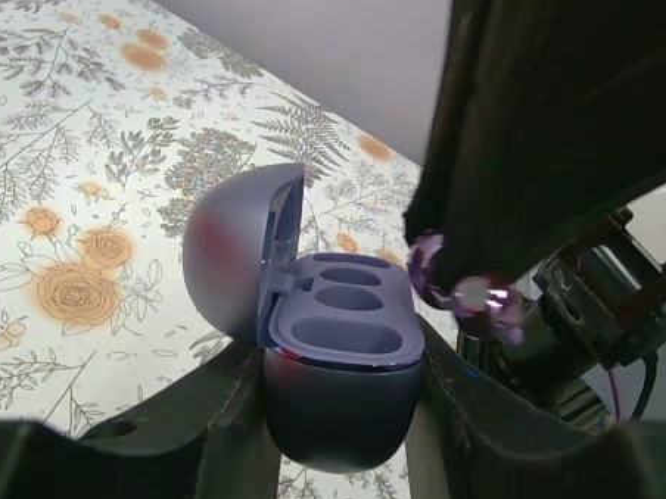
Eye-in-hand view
- How distant is the spot at (450, 477) from the spot at (572, 215) in centimeters? Number only.
= 5.5
- depth check: the spot at (37, 40) vs the spot at (414, 69), which is farther
= spot at (414, 69)
- distance camera the spot at (572, 215)
(Unit: centimeters) Number only.
= 10.8
